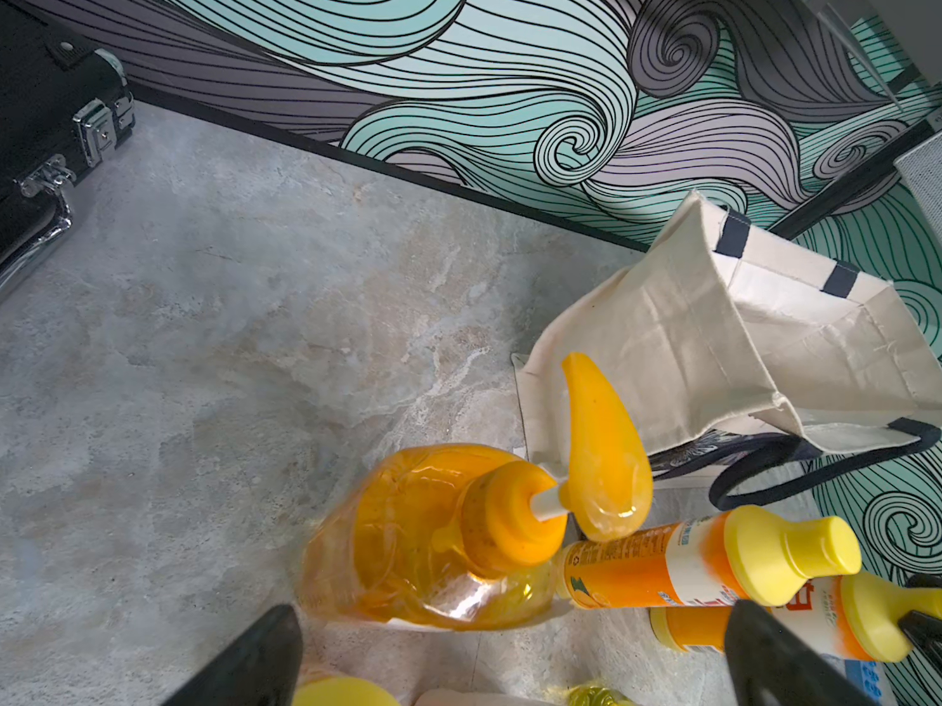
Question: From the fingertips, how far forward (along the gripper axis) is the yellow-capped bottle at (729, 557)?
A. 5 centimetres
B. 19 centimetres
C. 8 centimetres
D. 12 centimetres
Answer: D. 12 centimetres

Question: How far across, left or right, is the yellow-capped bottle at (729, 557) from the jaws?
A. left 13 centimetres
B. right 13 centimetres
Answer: B. right 13 centimetres

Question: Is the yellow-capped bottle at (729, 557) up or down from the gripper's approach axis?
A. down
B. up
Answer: A. down

